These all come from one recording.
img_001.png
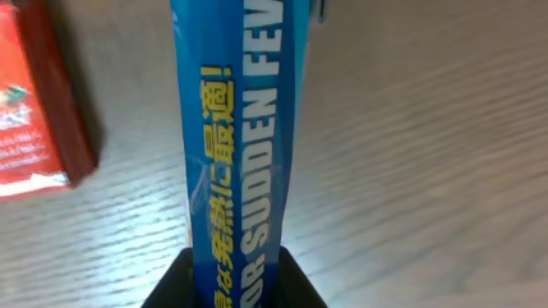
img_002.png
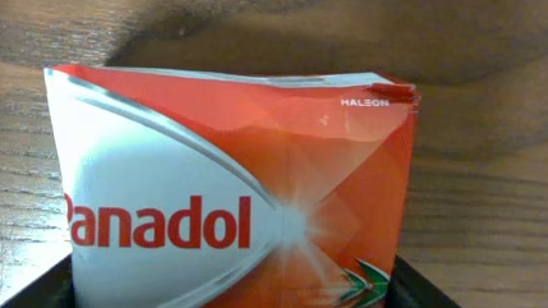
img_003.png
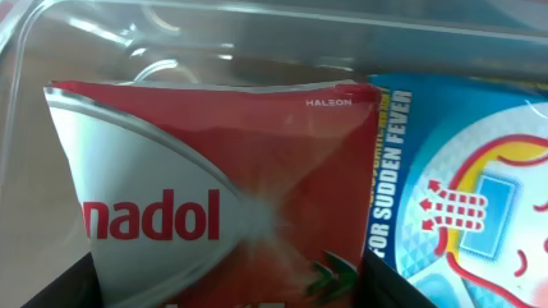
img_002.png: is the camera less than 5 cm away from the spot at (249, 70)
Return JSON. {"answer": false}
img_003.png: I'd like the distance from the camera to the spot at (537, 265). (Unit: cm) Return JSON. {"answer_cm": 15.1}
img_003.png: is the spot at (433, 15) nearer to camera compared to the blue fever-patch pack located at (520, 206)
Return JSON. {"answer": false}
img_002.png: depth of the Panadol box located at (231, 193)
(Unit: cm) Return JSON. {"answer_cm": 7.1}
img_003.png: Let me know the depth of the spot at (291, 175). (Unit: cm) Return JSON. {"answer_cm": 7.5}
